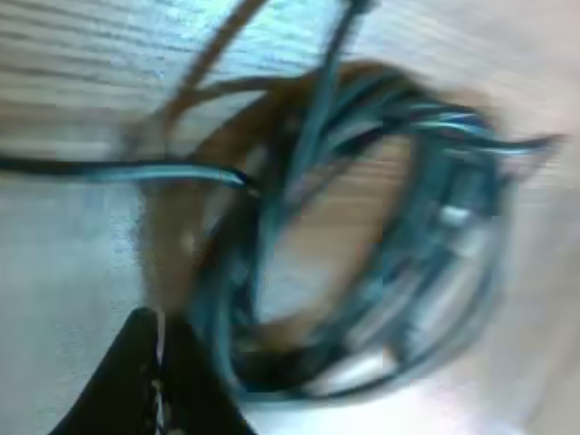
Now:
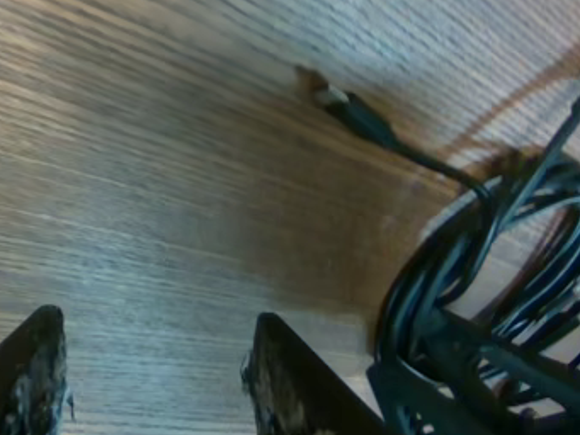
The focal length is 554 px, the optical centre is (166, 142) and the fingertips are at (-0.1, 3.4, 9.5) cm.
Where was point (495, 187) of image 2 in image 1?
[259, 165]
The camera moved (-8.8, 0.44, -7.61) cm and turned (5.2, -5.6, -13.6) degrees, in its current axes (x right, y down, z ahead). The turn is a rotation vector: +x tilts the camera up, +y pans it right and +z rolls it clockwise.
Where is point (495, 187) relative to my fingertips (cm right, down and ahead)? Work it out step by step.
In image 1: (259, 165)
Lens distortion: small
Corrected for the turn = (259, 165) rotated by (-5.2, 5.6, 13.6) degrees = (302, 245)
Parallax in x = 302 − 495 = -193 px
Pixels from centre = 302 − 166 = 136 px
Depth = (focal length × move right − pixels from centre × move ahead) / parallax = (554 × (-8.8) − 136 × (-7.61)) / (-193) = (-4875.2 − (-1034.96)) / (-193) = -3840.24 / (-193) = 19.9 cm
Right of the camera ≈ 12.0 cm
Down from the camera ≈ 1.6 cm
Offset = (right, down, depth) − fingertips = (12.0, 1.6, 19.9) − (-0.1, 3.4, 9.5) = (12.1, -1.8, 10.4) cm
Between the fingers? no
